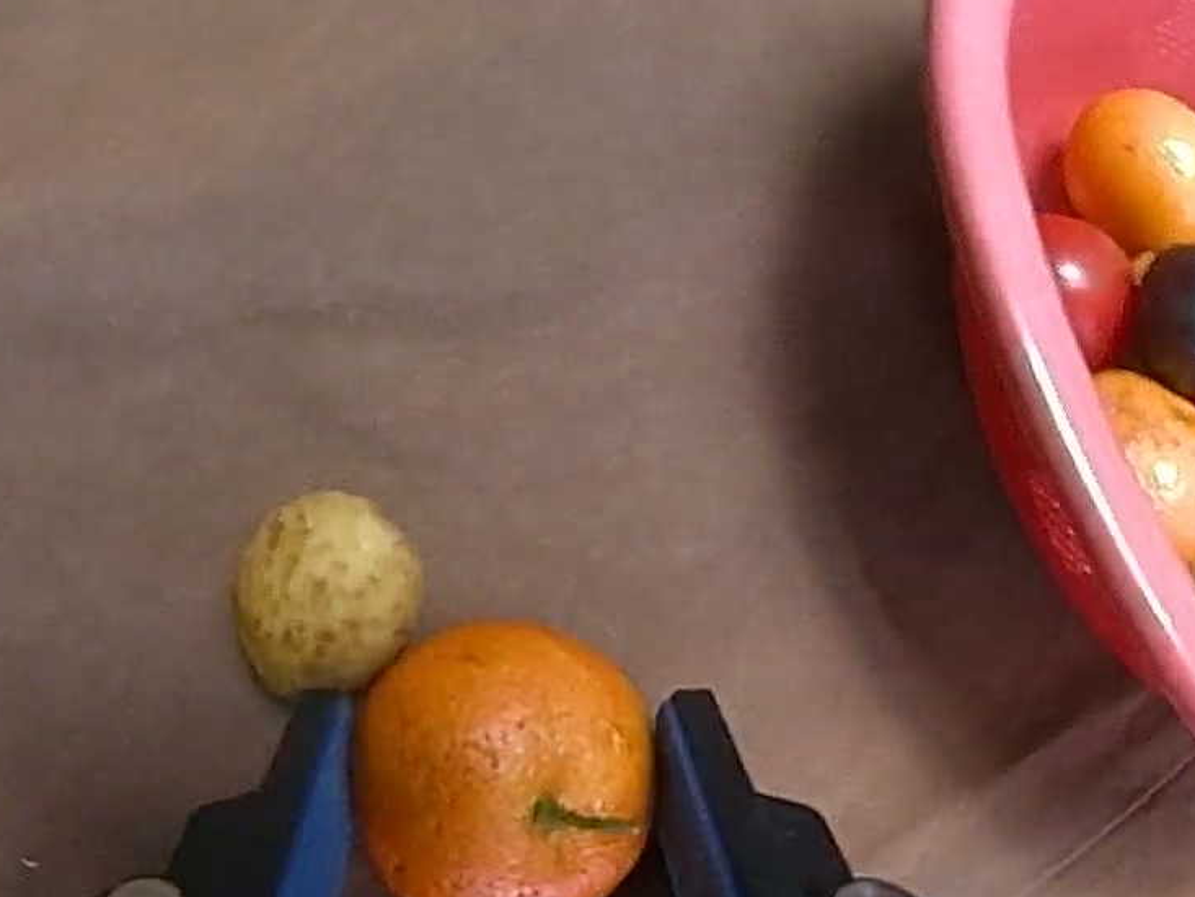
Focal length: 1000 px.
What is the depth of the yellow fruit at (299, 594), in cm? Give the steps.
Real span ≈ 2.5 cm
Edges: (233, 602), (421, 580)
Span in the image = √((421 - 233)² + (602 - 580)²) = 189 px
Depth = focal length × real span / span in the image = 1000 × 2.5 / 189 = 13.2 cm
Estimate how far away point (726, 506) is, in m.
0.154
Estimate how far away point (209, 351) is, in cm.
15.1
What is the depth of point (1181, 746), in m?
0.152
